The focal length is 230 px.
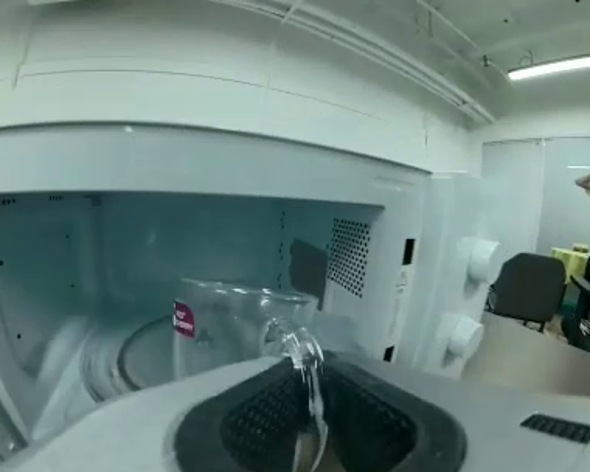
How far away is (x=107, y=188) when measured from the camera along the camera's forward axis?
9.8 cm

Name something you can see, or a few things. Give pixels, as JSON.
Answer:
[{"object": "clear glass cup", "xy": [221, 328]}]

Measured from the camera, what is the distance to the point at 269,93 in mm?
2226

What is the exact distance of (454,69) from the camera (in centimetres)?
284.0

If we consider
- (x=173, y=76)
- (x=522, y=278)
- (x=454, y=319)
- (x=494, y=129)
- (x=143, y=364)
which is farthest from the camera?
(x=494, y=129)

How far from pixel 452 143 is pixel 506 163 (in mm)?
1022

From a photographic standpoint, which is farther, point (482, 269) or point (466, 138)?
point (466, 138)

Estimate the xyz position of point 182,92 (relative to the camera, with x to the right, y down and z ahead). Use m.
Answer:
(-1.074, -1.354, 1.919)

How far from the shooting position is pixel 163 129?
101mm

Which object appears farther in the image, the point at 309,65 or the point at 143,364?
the point at 309,65

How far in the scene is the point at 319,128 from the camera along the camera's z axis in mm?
2480

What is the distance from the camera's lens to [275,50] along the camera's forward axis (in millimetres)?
2167

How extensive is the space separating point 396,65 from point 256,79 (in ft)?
5.465

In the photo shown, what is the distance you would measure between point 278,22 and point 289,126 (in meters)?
1.280

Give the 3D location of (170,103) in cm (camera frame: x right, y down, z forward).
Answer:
(-117.4, -123.4, 189.5)

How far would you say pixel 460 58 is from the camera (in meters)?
2.444

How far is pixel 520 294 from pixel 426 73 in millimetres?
2749

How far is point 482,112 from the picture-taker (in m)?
2.879
